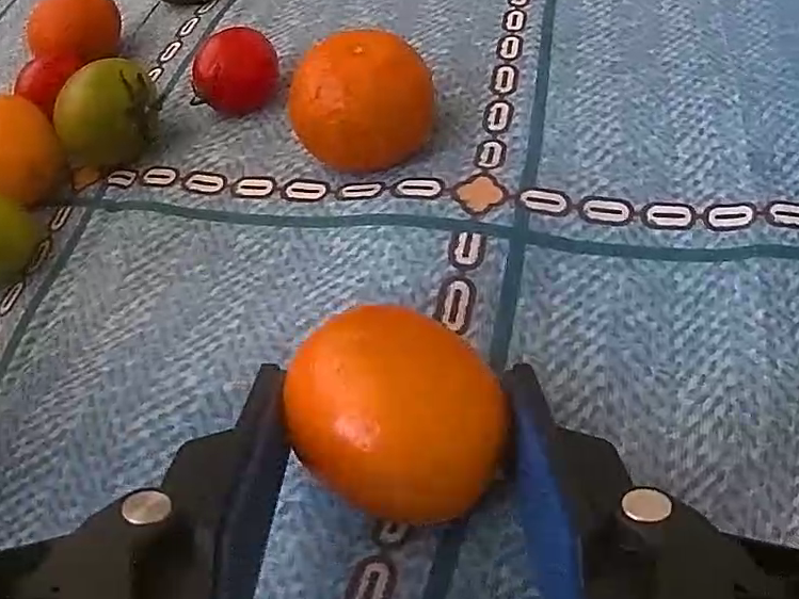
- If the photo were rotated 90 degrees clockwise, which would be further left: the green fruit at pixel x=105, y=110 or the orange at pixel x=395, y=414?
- The orange
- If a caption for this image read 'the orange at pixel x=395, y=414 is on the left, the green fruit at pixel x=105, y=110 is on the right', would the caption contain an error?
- Yes
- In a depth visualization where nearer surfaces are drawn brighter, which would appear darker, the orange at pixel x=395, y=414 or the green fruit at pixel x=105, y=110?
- The green fruit
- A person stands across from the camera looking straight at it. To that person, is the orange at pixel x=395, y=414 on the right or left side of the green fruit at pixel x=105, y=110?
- Left
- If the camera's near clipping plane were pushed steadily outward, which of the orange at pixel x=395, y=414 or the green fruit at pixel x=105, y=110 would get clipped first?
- The orange
